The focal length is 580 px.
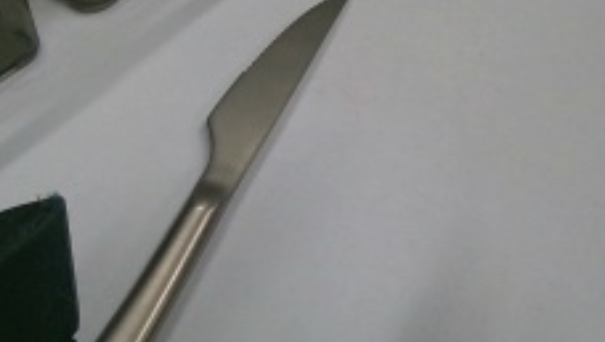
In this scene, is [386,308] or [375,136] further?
[375,136]

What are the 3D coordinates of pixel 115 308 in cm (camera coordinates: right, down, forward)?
(-4.8, 3.5, 14.6)

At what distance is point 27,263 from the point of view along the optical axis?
73 millimetres

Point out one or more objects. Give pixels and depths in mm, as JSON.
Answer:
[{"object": "metal table knife", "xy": [232, 147], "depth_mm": 182}]

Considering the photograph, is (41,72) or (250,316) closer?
(250,316)

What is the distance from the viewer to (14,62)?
19.5cm

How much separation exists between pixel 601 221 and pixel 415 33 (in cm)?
10.1

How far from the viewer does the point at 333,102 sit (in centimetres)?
20.2

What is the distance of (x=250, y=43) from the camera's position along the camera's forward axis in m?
0.219

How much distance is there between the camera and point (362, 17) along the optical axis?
237mm

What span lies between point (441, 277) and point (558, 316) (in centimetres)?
3.3

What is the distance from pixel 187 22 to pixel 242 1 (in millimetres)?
26

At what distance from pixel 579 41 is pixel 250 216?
16.5 centimetres

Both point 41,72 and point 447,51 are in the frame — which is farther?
point 447,51

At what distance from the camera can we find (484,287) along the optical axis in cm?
16.0

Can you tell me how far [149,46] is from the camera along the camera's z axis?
8.36 inches

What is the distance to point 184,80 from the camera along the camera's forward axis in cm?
20.2

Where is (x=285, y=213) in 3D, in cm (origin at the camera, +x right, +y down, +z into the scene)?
(-0.5, 1.3, 17.0)
